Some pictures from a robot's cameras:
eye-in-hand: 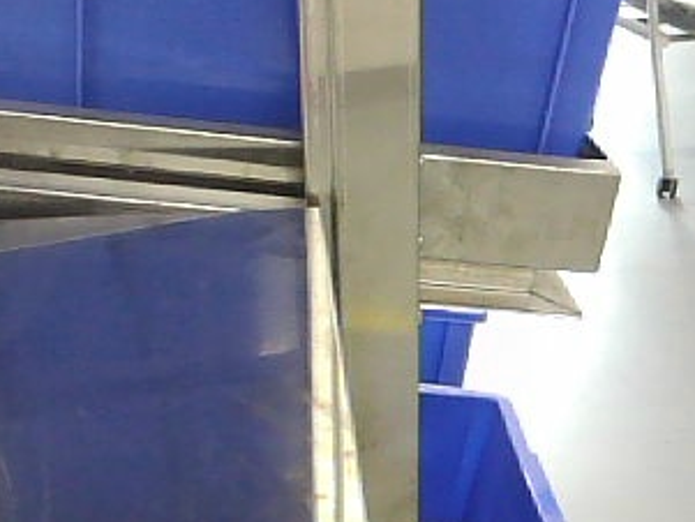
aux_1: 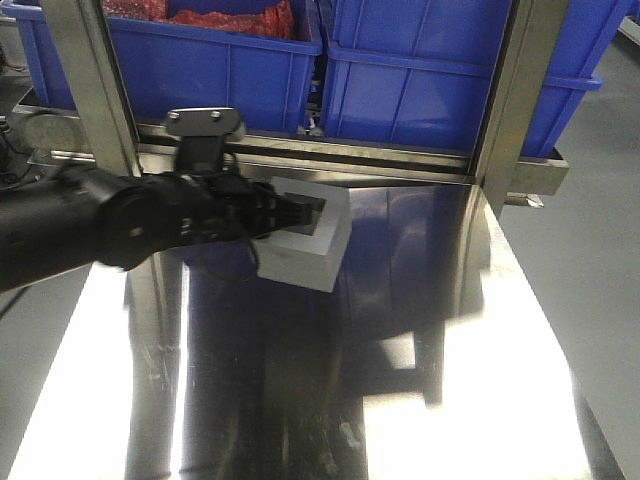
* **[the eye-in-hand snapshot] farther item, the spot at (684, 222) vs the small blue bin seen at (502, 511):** spot at (684, 222)
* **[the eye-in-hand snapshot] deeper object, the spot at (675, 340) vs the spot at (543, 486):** spot at (675, 340)
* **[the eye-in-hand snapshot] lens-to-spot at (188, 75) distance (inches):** 27.8
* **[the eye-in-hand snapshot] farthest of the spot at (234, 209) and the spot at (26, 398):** spot at (234, 209)
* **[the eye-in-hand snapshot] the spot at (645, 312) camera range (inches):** 85.6
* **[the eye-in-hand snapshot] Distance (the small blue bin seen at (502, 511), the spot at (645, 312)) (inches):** 43.1
